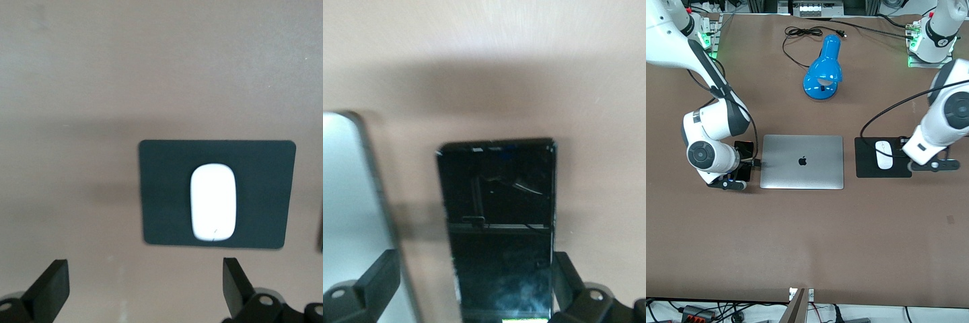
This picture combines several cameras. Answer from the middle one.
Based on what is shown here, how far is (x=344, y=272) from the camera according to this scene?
0.19 m

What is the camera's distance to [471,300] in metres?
0.18

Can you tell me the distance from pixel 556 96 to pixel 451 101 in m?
0.06

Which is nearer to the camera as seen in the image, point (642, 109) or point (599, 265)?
point (642, 109)

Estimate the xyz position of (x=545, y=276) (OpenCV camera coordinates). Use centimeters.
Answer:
(4.0, 7.4, 16.6)

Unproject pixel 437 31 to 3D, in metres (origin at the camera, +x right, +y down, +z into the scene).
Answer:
(-0.024, -0.066, 0.133)

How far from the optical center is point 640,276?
18.2cm

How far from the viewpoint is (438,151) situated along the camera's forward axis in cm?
14.4

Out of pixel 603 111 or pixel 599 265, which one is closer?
pixel 603 111

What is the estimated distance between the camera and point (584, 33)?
0.13 m

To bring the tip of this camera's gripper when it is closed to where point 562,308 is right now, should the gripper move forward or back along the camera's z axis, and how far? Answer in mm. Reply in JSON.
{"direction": "back", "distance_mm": 39}

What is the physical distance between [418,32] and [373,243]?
0.449 feet

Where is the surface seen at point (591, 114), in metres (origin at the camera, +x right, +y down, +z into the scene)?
(0.060, -0.026, 0.142)

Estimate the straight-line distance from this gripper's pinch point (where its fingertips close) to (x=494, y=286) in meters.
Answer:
0.03

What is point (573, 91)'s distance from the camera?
13.8 cm

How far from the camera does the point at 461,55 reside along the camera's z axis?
136mm

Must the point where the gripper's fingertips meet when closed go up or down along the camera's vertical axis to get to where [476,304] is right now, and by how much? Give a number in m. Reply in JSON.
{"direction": "down", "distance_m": 0.039}

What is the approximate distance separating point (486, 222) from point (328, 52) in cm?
12.7

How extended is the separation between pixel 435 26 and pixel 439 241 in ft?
0.44

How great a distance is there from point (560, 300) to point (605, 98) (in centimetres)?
10.7

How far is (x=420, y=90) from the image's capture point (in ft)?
0.47

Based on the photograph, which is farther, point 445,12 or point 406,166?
point 406,166

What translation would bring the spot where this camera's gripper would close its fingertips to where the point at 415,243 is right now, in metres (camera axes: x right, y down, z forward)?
(-0.045, -0.002, 0.022)

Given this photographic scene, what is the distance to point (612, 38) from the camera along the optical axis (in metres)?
0.13

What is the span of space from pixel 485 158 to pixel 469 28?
0.07 meters
